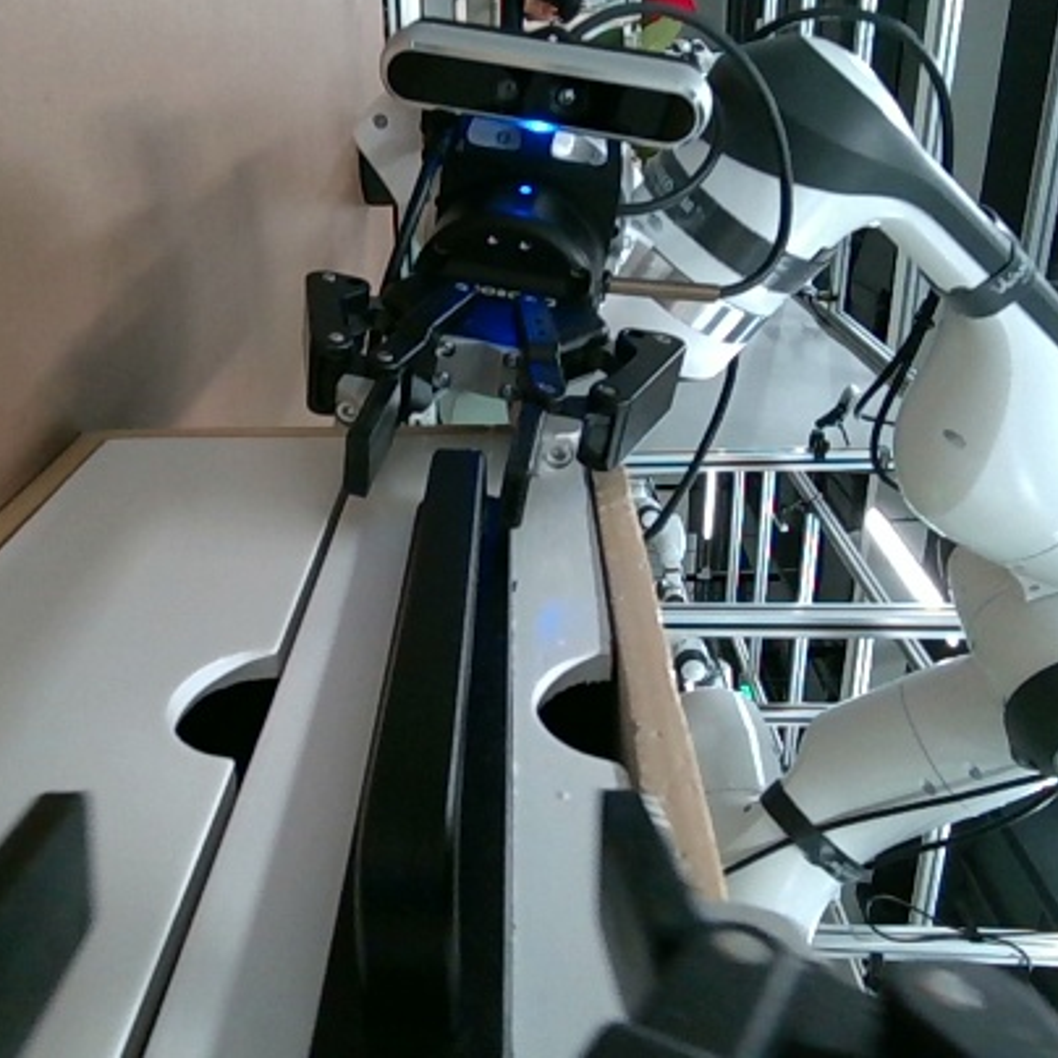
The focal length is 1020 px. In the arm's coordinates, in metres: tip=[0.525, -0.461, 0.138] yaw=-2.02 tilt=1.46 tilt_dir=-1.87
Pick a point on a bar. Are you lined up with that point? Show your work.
Bar: at (425, 797)
Going straight down, the gripper lands at: (345, 824)
Error right in the image ≈ -0.006 m (measured parallel to the ground, though from here the point appears right of the landing spot)
Error up in the image ≈ 0.006 m
Image right, in the arm's axes = (cos(yaw), sin(yaw)) = (cos(-2.02), sin(-2.02)) = (-0.434, -0.901)
Image up, in the arm's axes = (-sin(yaw), cos(yaw)) = (0.901, -0.434)
Move = error right · image right + error up · image up = -0.006 · (-0.434, -0.901) + 0.006 · (0.901, -0.434) = (0.008, 0.003) m
Target = tip + move = (0.525, -0.461) + (0.008, 0.003) = (0.533, -0.458) m
Distance to move = √(0.008² + 0.003²) = 0.009 m
Lined up (within 0.02 m)? 0.009 < 0.02, so yes
